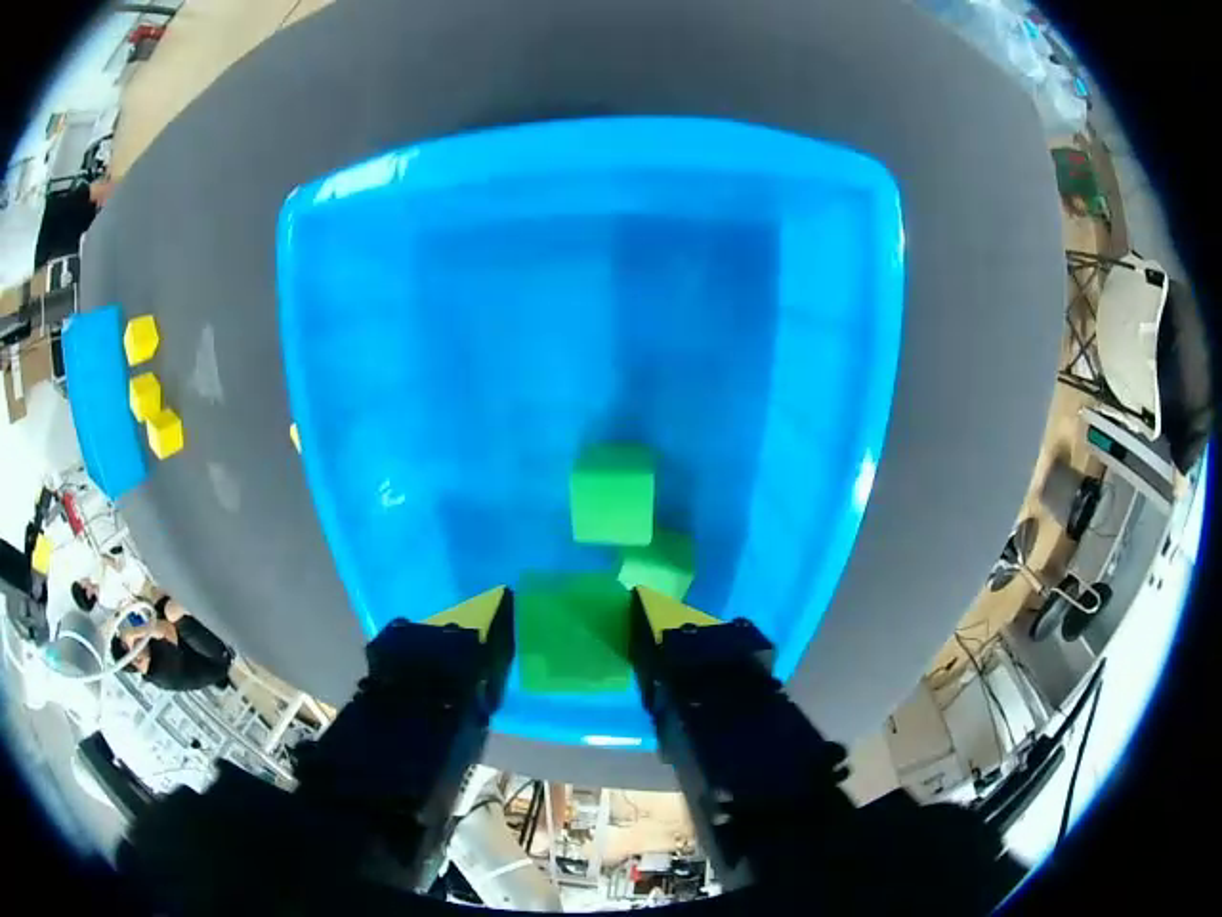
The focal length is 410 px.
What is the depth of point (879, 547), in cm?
17.1
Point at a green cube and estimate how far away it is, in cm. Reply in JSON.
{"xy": [613, 476], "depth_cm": 13.5}
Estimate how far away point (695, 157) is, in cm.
6.8
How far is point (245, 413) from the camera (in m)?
0.200
